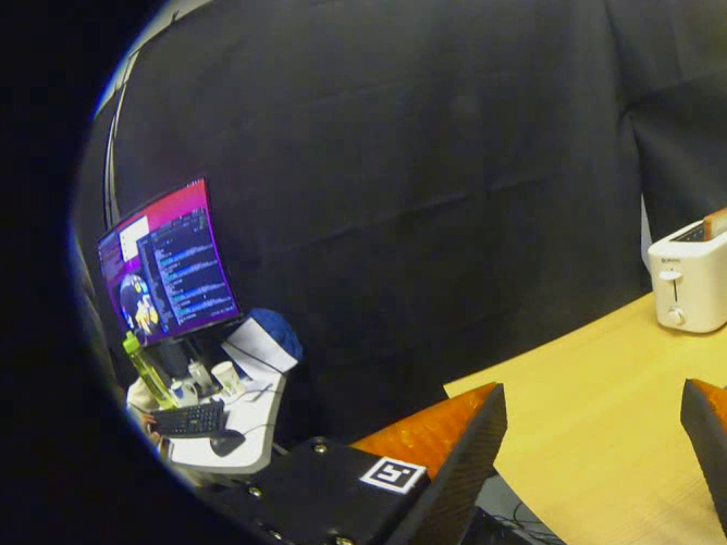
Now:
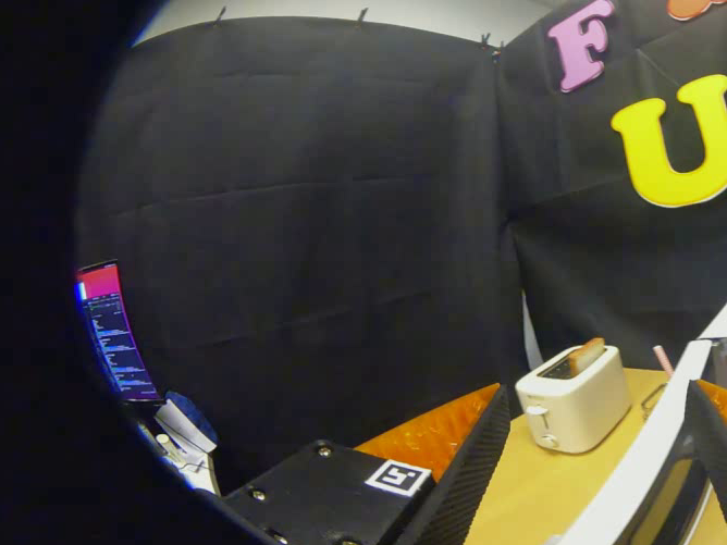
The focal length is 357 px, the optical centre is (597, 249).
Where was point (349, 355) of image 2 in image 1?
[465, 239]
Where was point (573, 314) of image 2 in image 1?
[691, 198]
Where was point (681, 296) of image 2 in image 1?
out of view
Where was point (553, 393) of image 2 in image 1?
[689, 254]
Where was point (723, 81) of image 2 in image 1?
out of view
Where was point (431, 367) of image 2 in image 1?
[549, 253]
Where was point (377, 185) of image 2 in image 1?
[495, 77]
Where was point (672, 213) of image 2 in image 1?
out of view
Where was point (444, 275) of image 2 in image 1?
[566, 162]
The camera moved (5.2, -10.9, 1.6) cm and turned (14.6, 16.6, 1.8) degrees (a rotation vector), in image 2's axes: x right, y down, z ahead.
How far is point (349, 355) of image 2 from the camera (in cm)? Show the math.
Same point in image 1: (465, 239)
Lens distortion: too large to triangulate
Estimated depth ≈ 67.6 cm
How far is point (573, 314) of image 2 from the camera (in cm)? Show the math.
Same point in image 1: (691, 198)
Lens distortion: too large to triangulate
Estimated depth ≈ 103.5 cm
